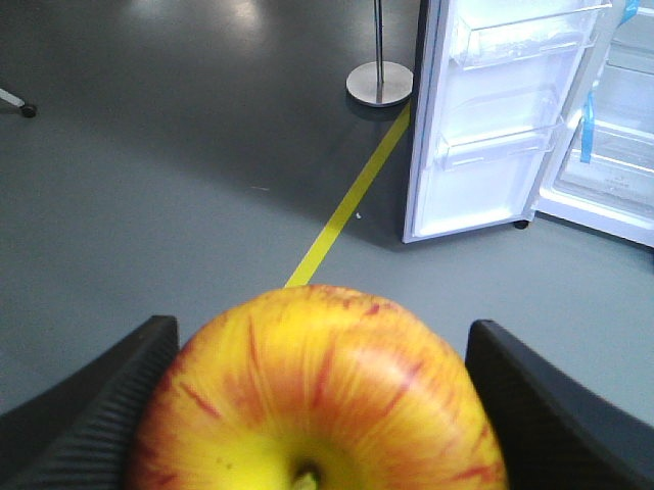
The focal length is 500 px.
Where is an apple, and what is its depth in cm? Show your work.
Pixel: (314, 387)
Opposite edges: (156, 387), (473, 387)
Apparent size = 473 - 156 = 317 px
Real size ≈ 5.8 cm
Distance from the camera = focal length * real size / apparent size = 500 * 5.8 / 317 = 9.1 cm
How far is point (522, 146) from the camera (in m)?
1.191
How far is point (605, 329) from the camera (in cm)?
130.1
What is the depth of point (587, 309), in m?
1.337
